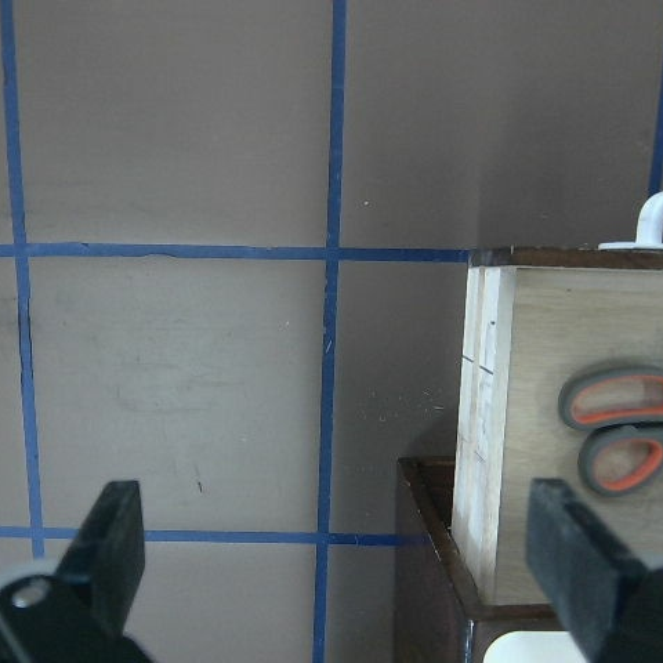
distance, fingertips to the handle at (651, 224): 371 mm
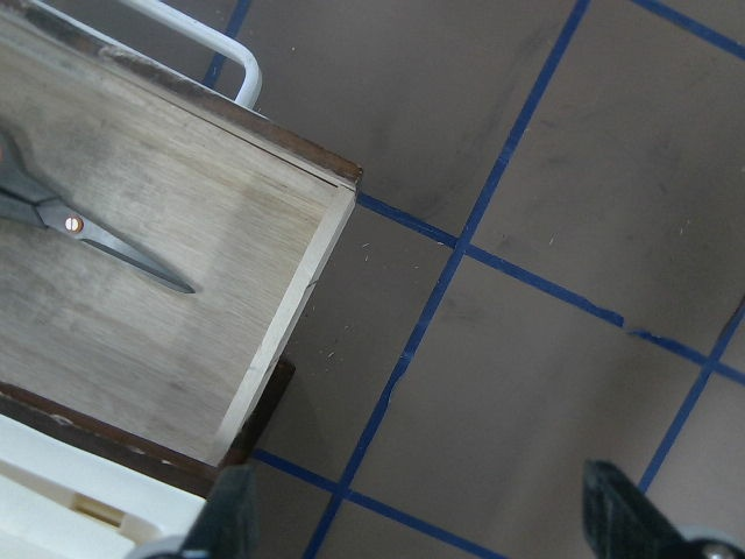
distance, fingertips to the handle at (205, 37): 253 mm
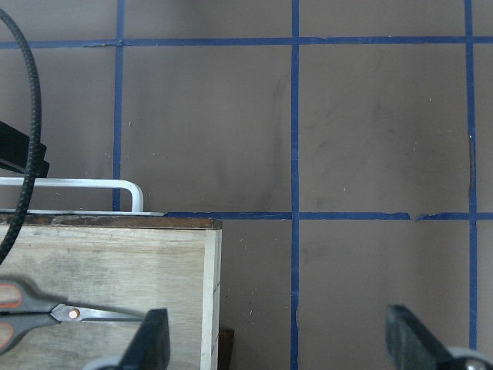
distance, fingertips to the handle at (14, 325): 321 mm
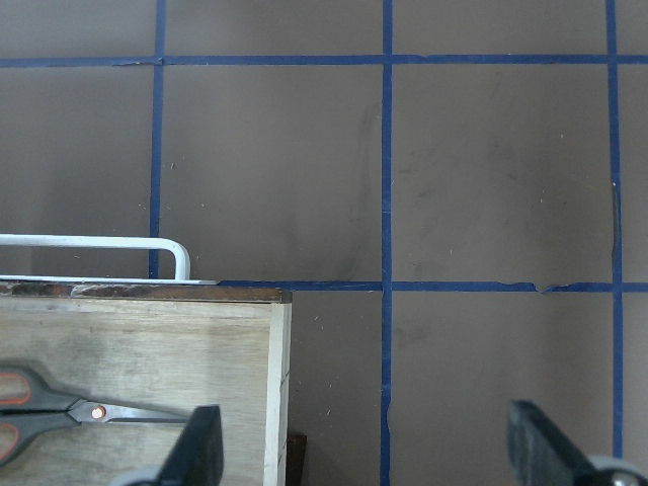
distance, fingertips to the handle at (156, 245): 233 mm
